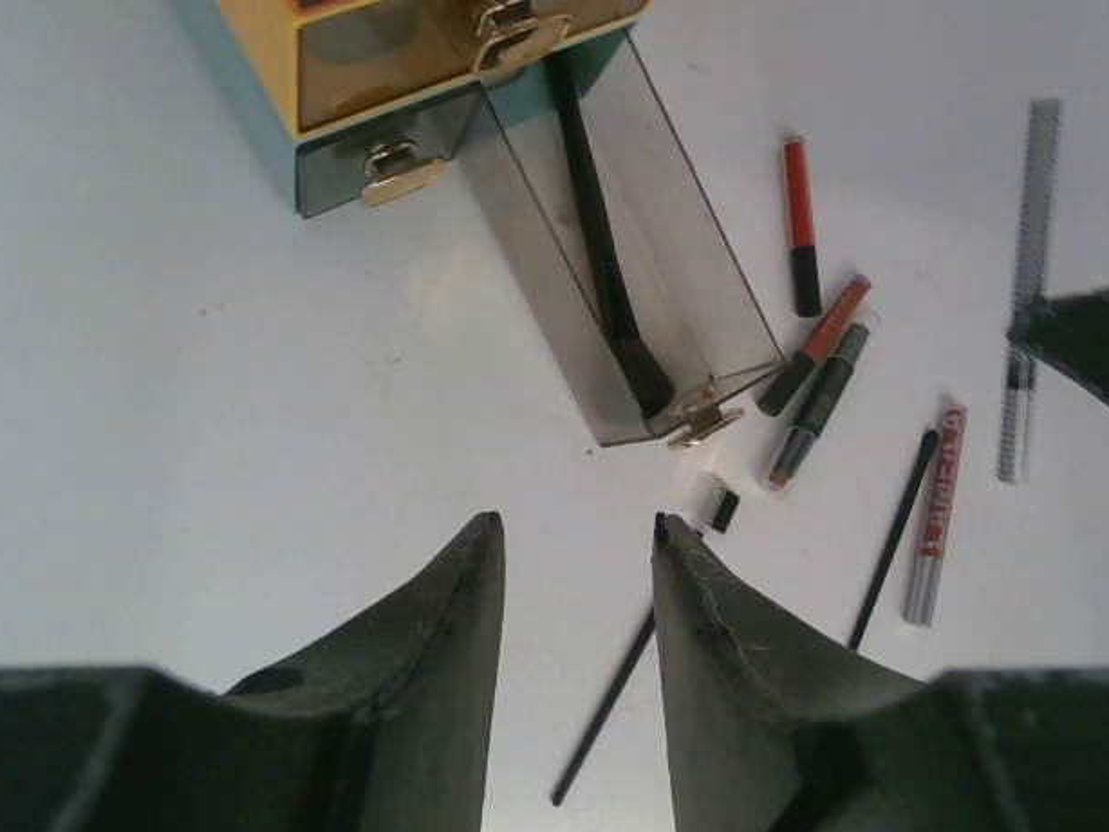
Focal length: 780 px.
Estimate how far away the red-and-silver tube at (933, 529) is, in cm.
45.7
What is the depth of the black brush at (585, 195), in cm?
39.1
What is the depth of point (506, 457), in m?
0.371
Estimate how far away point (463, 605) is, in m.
0.097
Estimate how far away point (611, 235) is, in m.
0.389
